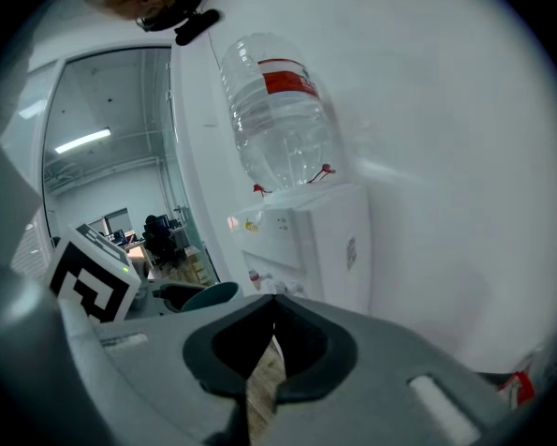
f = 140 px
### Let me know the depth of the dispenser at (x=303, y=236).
Approximately 199mm.

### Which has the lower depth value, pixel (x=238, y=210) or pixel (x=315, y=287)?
Pixel (x=315, y=287).

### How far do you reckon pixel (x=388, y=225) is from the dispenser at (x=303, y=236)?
Approximately 301mm.

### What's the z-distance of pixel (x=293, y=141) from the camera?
Approximately 250mm.

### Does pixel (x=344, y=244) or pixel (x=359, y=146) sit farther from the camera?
Pixel (x=359, y=146).

